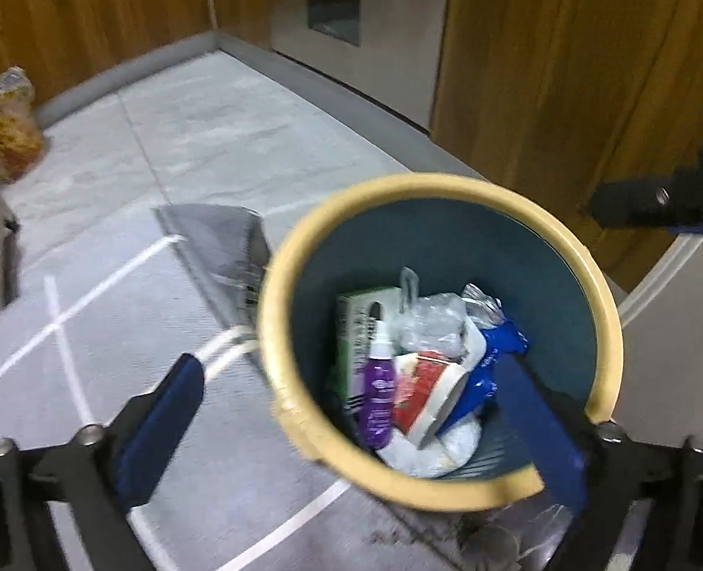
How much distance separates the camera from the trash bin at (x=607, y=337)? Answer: 0.219 metres or so.
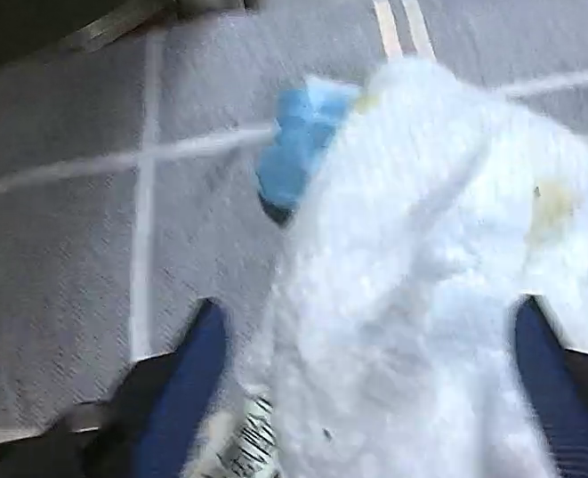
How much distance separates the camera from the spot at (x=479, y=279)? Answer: 0.155 metres or so.
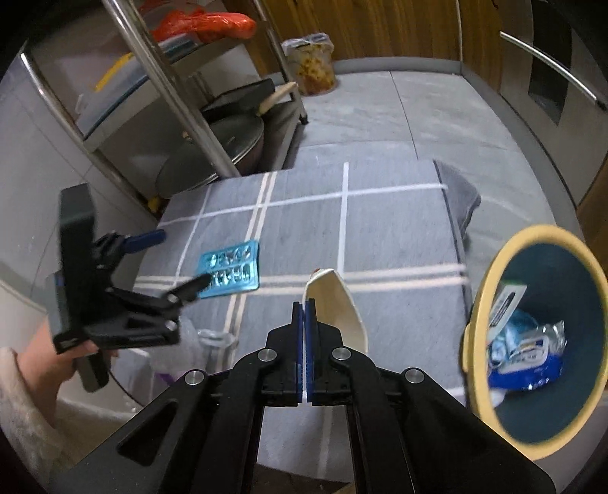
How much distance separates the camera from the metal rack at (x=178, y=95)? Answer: 0.255 metres or so.
